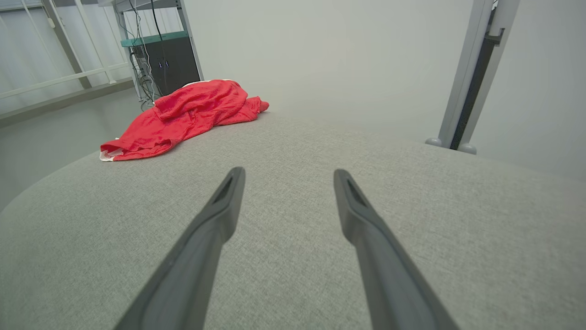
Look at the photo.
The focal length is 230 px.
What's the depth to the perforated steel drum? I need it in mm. can't see any perforated steel drum
